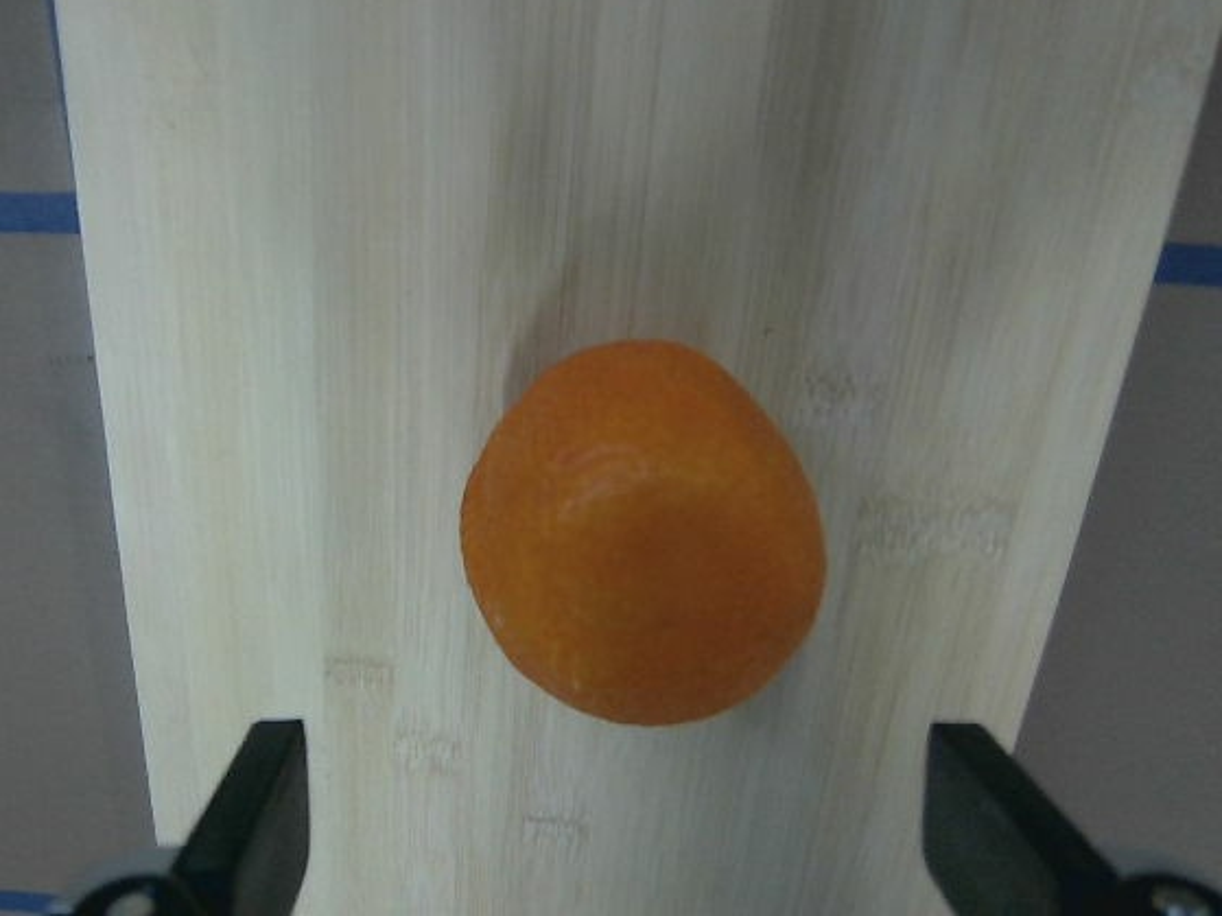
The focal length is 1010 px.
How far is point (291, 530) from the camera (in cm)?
26.4
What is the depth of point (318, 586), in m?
0.270
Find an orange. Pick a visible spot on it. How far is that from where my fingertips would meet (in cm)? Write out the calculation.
Where the fingertips would meet: pixel (606, 759), depth ≈ 16.0 cm
Orange: pixel (641, 538), depth ≈ 18.4 cm
Forward = object depth − fingertip depth = 18.4 − 16.0 = 2.4 cm
Right of the fingertips ≈ 0.8 cm
Down from the fingertips ≈ -3.1 cm
Total distance = √(forward² + right² + down²) = √(2.4² + 0.8² + (-3.1)²) = 4.0 cm
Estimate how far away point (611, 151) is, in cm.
22.1
